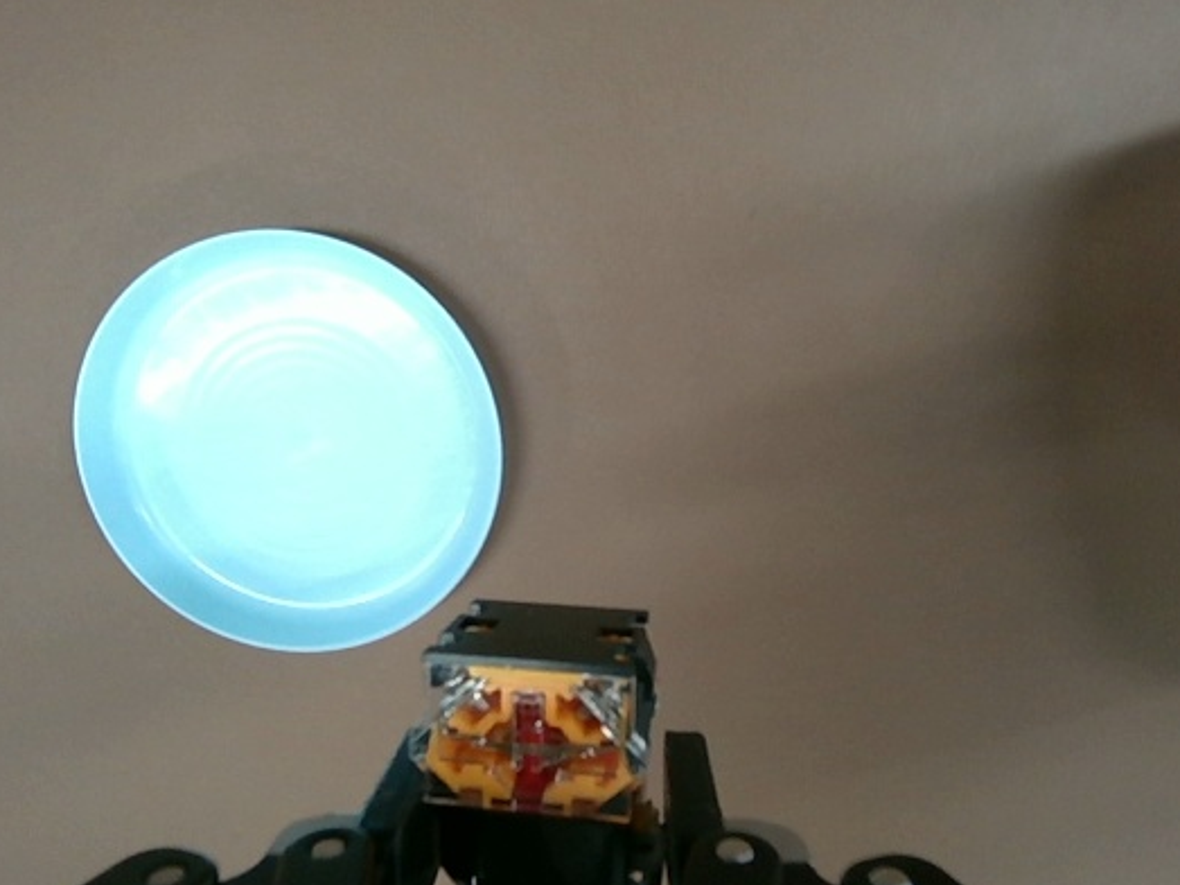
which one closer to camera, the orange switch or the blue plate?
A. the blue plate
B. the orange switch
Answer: B.
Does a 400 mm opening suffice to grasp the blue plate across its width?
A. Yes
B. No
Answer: A.
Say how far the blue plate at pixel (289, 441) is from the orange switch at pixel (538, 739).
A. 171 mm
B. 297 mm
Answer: B.
